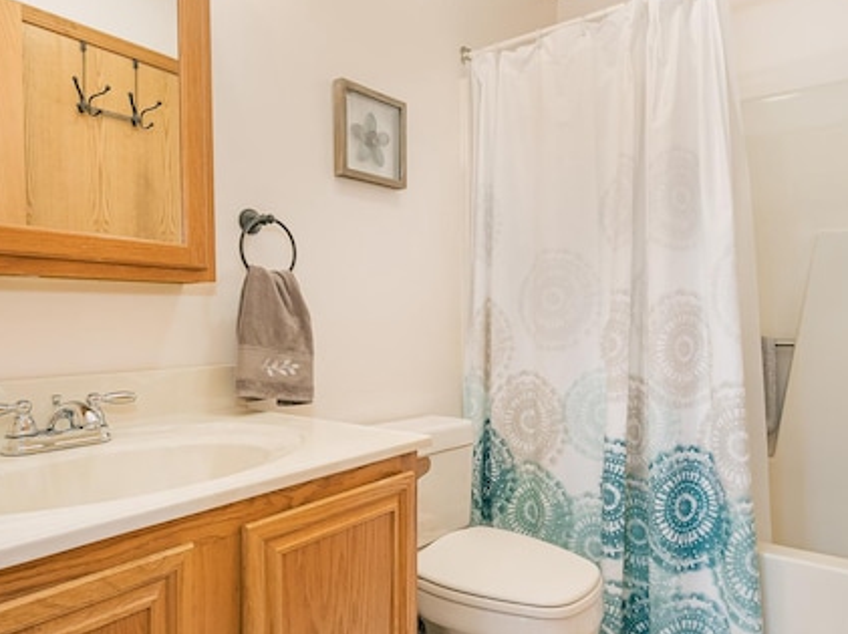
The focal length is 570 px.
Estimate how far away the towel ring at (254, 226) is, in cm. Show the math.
Edges: (246, 208), (246, 268)
True size ≈ 14.2 cm
Size in the image = 268 - 208 = 60 px
Distance from the camera = focal length × true size / size in the image = 570 × 14.2 / 60 = 134.9 cm
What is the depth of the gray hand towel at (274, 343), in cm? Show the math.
Edges: (274, 269), (274, 401)
True size ≈ 30.1 cm
Size in the image = 401 - 269 = 132 px
Distance from the camera = focal length × true size / size in the image = 570 × 30.1 / 132 = 130.0 cm
